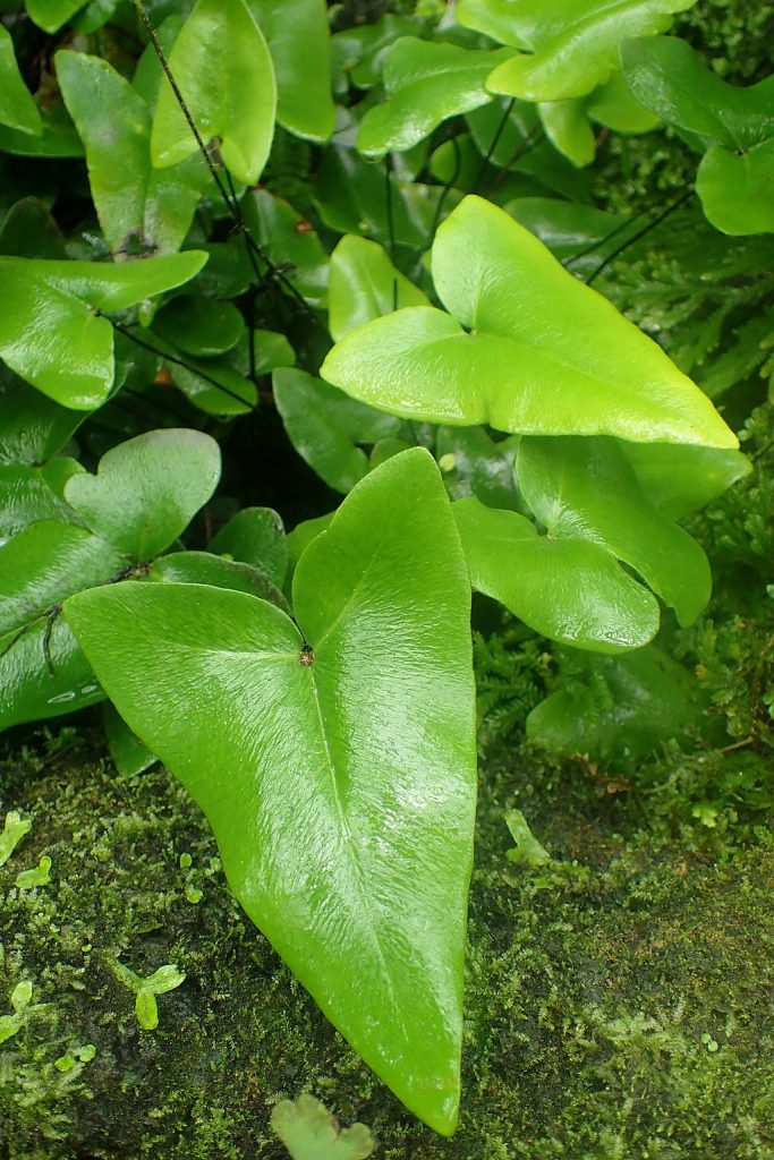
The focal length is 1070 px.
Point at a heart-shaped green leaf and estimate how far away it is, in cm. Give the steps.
Pixel: (331, 760)
Edge pixels: (303, 556), (433, 1126)
Apparent size = √((433 - 303)² + (1126 - 556)²) = 585 px
Real size ≈ 5.4 cm
Depth = focal length × real size / apparent size = 1070 × 5.4 / 585 = 9.9 cm
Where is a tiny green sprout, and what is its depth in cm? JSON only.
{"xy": [147, 989], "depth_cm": 11.4}
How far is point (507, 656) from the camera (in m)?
0.139
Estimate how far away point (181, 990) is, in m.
0.115
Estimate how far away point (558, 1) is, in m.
0.146
